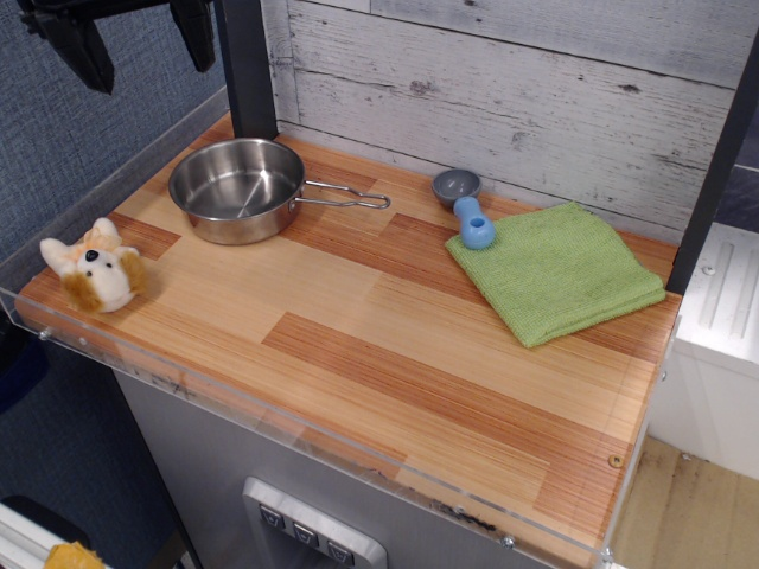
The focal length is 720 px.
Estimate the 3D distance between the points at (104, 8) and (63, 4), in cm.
2.0
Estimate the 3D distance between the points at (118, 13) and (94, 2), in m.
0.012
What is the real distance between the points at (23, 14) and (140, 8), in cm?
5.6
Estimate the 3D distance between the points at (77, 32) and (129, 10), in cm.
2.8
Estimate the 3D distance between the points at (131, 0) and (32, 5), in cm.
4.8
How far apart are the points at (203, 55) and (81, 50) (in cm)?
5.9
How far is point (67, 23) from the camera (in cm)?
34.8
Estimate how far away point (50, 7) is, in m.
0.347
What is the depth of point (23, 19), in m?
0.353
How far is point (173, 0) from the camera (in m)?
0.348
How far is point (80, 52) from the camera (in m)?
0.362
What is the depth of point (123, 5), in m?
0.356
